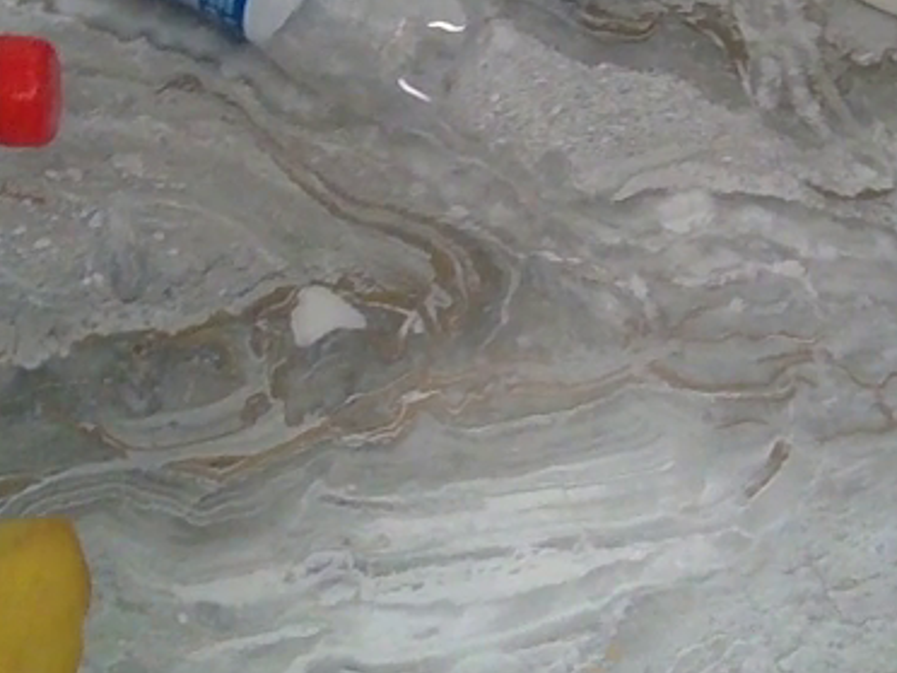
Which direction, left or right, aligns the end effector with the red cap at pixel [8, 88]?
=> left
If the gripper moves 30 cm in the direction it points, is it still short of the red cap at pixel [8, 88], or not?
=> No
